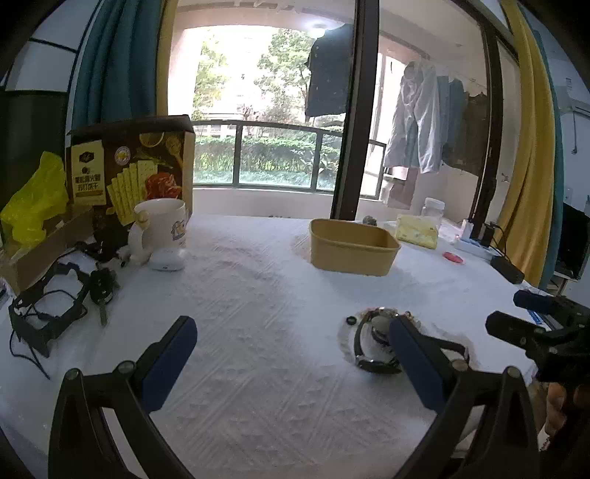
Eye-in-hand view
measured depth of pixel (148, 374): 6.1 centimetres.
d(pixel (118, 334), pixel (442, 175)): 288.9 centimetres.
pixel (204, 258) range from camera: 36.7 centimetres.
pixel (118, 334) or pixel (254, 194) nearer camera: Pixel (118, 334).
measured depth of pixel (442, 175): 209.3 centimetres.
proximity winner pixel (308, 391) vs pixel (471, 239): Pixel (308, 391).
